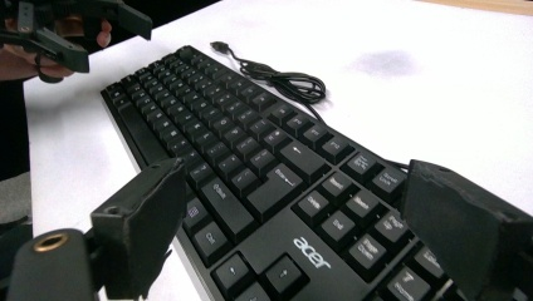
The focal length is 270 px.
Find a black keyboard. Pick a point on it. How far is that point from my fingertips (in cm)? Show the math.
Where the fingertips would meet: at (287, 166), depth ~ 11.2 cm
Black keyboard: at (294, 233), depth ~ 15.1 cm
Ahead = object depth - fingertip depth = 15.1 - 11.2 = 3.9 cm
Right of the fingertips ~ 0.7 cm
Down from the fingertips ~ 4.0 cm
Total distance = sqrt(ahead**2 + right**2 + down**2) = sqrt(3.9**2 + 0.7**2 + 4.0**2) = 5.6 cm
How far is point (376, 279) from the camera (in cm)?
12.7
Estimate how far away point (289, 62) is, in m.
0.32
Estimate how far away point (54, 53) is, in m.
0.23
